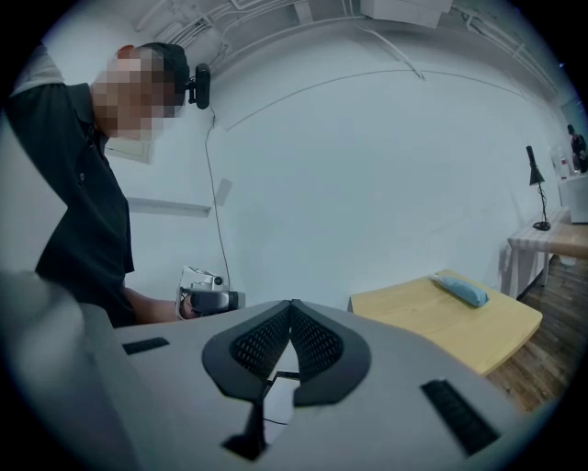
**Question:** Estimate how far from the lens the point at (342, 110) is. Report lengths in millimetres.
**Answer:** 691

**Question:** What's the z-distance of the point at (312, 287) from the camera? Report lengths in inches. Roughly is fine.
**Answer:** 31

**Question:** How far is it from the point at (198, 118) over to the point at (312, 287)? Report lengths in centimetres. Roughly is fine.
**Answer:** 154

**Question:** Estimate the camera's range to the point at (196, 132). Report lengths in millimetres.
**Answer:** 780

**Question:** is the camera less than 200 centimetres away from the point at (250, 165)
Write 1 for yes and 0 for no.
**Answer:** 1

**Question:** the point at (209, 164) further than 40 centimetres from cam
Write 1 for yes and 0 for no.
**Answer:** 1

